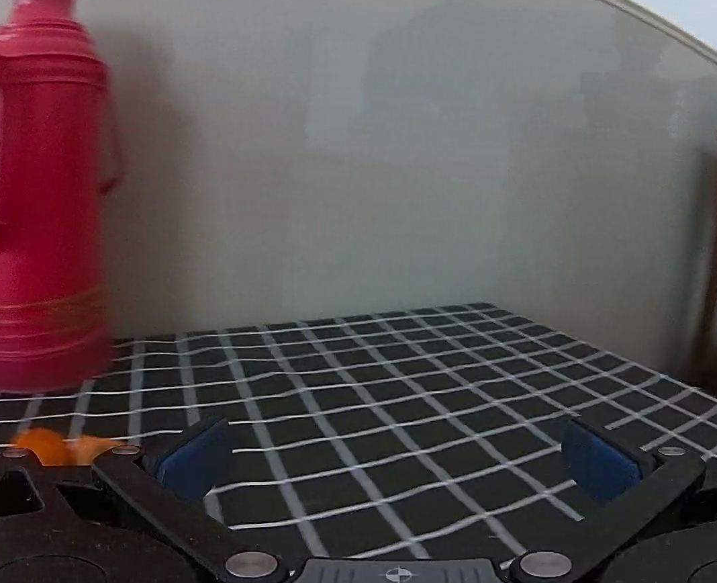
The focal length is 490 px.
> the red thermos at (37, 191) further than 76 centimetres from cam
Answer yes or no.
No.
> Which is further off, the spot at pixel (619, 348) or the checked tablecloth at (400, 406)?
The spot at pixel (619, 348).
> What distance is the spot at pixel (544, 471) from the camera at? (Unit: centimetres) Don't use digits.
Twenty-nine centimetres.
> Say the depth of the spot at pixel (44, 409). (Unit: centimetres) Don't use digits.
Thirty-four centimetres.
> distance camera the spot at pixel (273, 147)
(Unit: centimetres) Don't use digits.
Fifty-five centimetres.
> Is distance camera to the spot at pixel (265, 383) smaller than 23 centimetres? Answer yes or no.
No.
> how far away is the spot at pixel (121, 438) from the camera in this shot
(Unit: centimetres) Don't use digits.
Thirty-one centimetres.
